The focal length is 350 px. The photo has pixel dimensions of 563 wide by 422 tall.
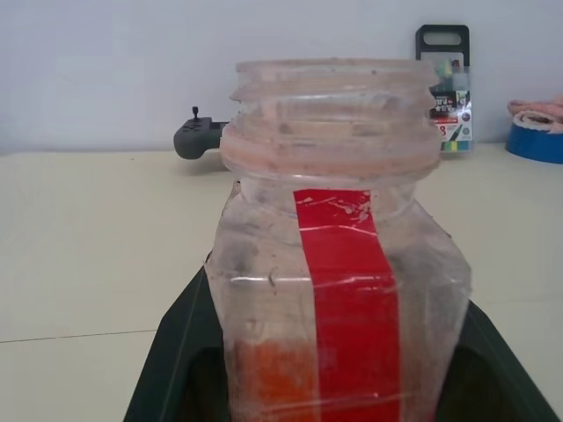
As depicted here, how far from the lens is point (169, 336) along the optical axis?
0.063 meters

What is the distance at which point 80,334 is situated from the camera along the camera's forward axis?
20.8 centimetres

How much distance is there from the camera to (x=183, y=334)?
0.063 meters

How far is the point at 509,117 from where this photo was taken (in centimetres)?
58.4

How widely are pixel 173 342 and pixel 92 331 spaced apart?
0.183m

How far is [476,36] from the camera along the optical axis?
0.528 meters

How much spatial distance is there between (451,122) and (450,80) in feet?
0.211

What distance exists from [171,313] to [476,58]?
2.079 ft

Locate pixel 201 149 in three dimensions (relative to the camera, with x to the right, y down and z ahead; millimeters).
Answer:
(-97, -78, 422)

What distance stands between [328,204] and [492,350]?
0.040m

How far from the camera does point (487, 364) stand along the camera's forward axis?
61 millimetres

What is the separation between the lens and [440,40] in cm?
51.7

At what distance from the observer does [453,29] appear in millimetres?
515

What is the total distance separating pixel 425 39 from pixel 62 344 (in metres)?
0.577

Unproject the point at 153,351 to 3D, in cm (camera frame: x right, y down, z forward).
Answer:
(-2.3, 2.4, 6.1)

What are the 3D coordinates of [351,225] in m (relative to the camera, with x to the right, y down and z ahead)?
(0.013, 0.002, 0.066)

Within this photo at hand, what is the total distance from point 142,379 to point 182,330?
0.034ft

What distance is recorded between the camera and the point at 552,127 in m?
0.491
